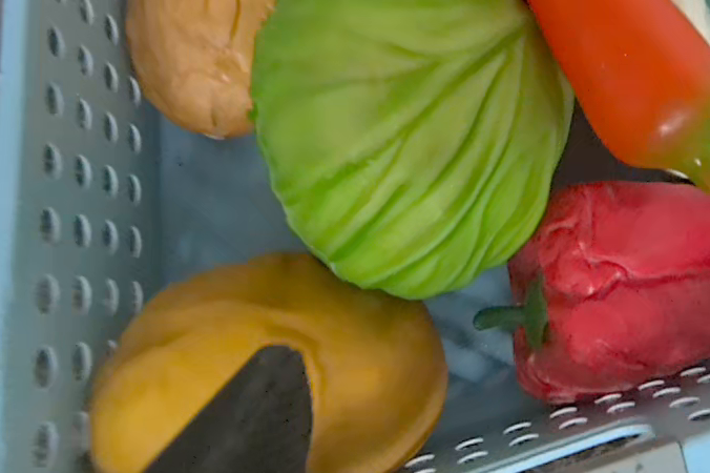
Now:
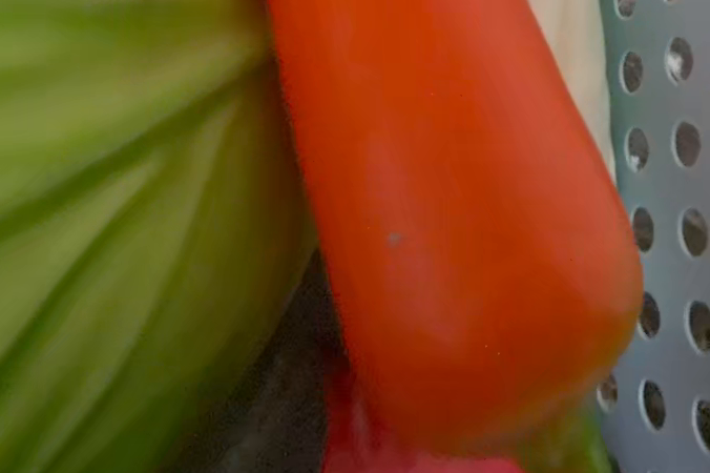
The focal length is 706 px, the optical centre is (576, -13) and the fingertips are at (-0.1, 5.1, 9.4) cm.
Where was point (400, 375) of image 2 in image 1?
[616, 125]
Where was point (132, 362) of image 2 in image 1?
[512, 134]
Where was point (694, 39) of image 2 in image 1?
out of view
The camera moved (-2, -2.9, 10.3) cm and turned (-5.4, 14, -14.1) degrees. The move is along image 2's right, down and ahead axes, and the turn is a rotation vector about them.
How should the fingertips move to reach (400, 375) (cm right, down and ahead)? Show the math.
In image 1: (616, 125)
Lens distortion: small
With the camera's turn undone = (616, 125) rotated by (5.4, -14, 14.1) degrees = (417, 44)
Shift in y = 44 - 375 = -331 px
Pixels from centre = 44 - (-13) = 57 px
Depth = (focal length * move down - pixels from centre * move ahead) / shift = (706 * (-2.9) - 57 * 10.3) / (-331) = (-2047.4 - 587.1) / (-331) = -2634.5 / (-331) = 8.0 cm
Right of the camera ≈ -2.0 cm
Down from the camera ≈ 4.1 cm
From the fingertips = (right, down, depth) - fingertips = (-2.0, 4.1, 8.0) - (-0.1, 5.1, 9.4) = (-1.9, -1.0, -1.4) cm
Between the fingers? maybe
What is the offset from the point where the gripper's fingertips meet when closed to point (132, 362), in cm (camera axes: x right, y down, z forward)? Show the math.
In image 1: (512, 134)
Lens distortion: small
With the camera's turn undone = (512, 134) rotated by (5.4, -14, 14.1) degrees = (306, 30)
Shift in y = 30 - 362 = -332 px
Pixels from centre = 30 - (-13) = 43 px
Depth = (focal length * move down - pixels from centre * move ahead) / shift = (706 * (-2.9) - 43 * 10.3) / (-332) = (-2047.4 - 442.9) / (-332) = -2490.3 / (-332) = 7.5 cm
Right of the camera ≈ -4.7 cm
Down from the camera ≈ 3.7 cm
From the fingertips = (right, down, depth) - fingertips = (-4.7, 3.7, 7.5) - (-0.1, 5.1, 9.4) = (-4.6, -1.4, -1.9) cm
Between the fingers? no
